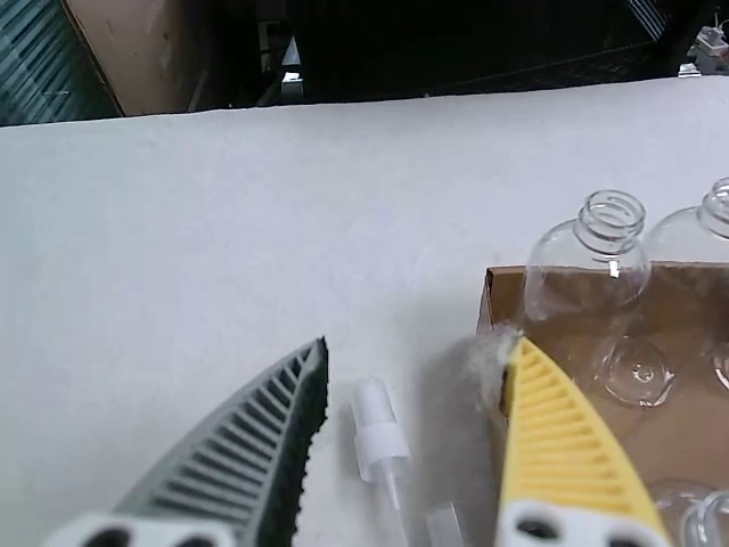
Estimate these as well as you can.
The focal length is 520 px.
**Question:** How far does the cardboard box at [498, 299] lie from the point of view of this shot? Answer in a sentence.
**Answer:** By my estimate, the cardboard box at [498, 299] is 22.4 cm from the camera.

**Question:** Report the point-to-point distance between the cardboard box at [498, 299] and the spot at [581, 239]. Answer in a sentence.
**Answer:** The real-world distance between the cardboard box at [498, 299] and the spot at [581, 239] is approximately 6.4 cm.

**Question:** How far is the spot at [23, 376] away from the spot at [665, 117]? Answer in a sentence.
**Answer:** Measured point to point, the spot at [23, 376] and the spot at [665, 117] are 40.9 cm apart.

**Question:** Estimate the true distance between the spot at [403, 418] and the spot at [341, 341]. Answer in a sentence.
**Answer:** The direct distance between the spot at [403, 418] and the spot at [341, 341] works out to 4.9 cm.

